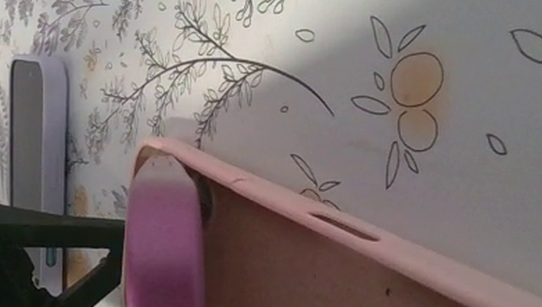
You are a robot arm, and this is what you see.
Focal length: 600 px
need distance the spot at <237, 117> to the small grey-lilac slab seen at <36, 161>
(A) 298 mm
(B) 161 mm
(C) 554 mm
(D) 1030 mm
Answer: B
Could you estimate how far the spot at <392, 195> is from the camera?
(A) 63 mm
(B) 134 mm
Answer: B
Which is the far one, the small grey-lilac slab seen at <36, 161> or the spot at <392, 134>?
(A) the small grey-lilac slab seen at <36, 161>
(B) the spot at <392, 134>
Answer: A
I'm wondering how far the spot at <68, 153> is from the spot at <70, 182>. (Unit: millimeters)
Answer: 15 mm
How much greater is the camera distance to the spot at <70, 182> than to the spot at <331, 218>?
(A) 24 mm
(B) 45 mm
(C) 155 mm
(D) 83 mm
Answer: C
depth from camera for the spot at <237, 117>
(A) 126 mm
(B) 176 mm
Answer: B
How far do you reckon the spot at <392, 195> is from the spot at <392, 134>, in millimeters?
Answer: 13 mm
